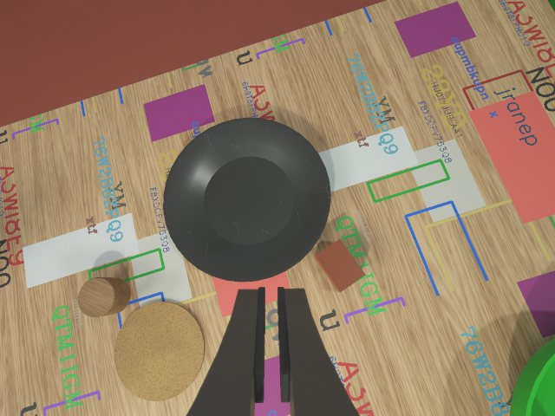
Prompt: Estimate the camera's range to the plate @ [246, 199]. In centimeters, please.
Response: Roughly 34.6 cm.

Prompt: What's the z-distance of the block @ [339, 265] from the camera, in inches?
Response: Roughly 11.7 in.

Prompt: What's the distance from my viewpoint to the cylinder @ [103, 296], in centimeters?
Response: Roughly 31.1 cm.

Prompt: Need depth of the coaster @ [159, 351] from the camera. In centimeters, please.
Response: Roughly 32.1 cm.

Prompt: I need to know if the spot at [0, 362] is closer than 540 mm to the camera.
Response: Yes.

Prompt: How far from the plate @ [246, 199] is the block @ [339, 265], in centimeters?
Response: Roughly 11.9 cm.

